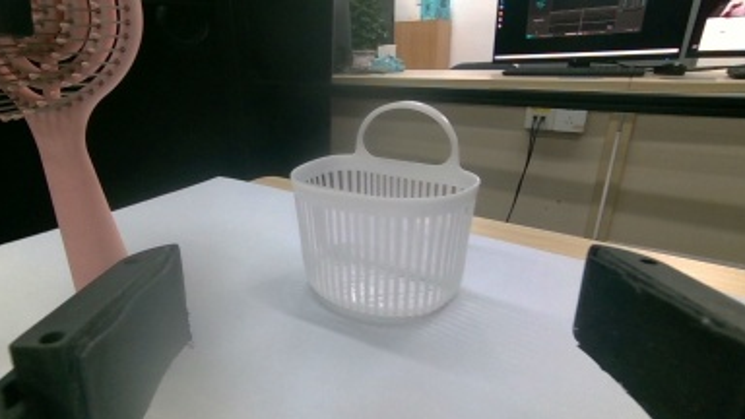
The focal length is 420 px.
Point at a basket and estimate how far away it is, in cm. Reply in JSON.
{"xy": [383, 208], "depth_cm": 26.2}
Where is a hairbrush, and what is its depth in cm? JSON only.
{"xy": [37, 78], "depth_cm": 15.6}
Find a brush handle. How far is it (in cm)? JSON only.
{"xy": [94, 245], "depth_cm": 17.8}
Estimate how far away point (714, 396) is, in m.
0.065
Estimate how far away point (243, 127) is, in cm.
130.6
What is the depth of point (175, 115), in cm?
106.7
